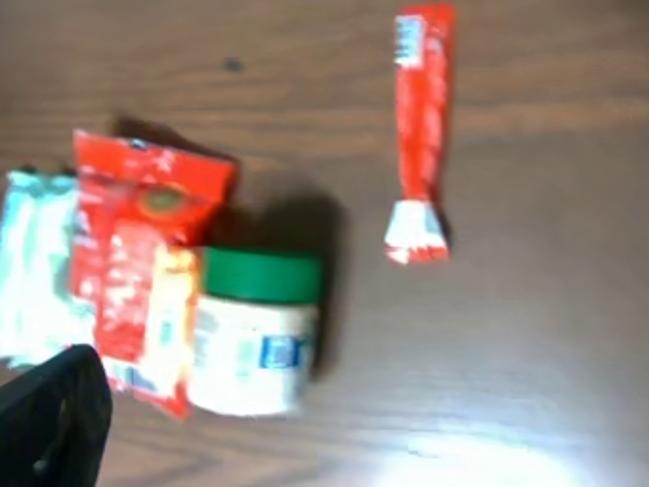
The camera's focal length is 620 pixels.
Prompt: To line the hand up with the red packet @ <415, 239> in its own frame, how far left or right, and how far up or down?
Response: right by 6 mm, then down by 119 mm

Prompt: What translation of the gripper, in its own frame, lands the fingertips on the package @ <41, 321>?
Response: left by 240 mm, then down by 195 mm, then forward by 251 mm

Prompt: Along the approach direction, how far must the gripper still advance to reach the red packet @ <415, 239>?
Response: approximately 233 mm

